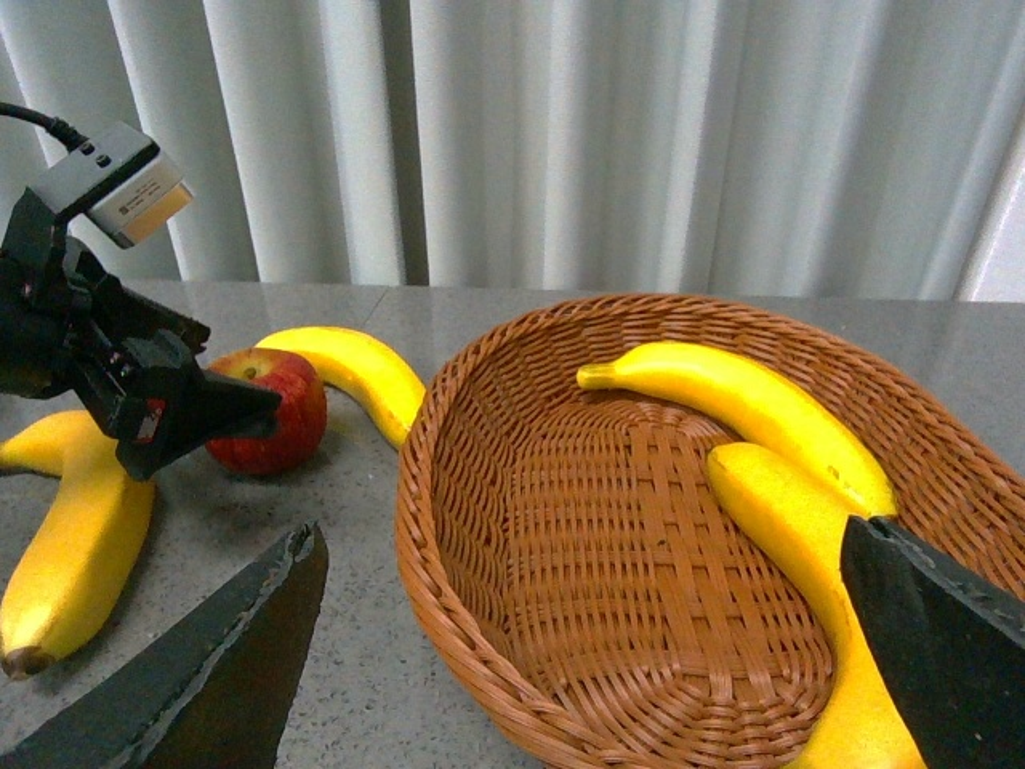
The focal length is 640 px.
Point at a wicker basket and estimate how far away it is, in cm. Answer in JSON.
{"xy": [585, 588], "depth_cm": 28.6}
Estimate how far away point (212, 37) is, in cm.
53.1
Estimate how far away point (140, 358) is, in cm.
26.3
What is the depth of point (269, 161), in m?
0.596
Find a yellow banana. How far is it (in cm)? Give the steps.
Pixel: (727, 385)
Opposite edges: (624, 355), (879, 466)
Size in pixels = sqrt((879 - 624)^2 + (466 - 355)^2) = 278 px
Real size ≈ 16.0 cm
Distance = focal length * real size / size in pixels = 640 * 16.0 / 278 = 36.8 cm
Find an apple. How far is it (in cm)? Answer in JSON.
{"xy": [285, 372], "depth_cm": 36.4}
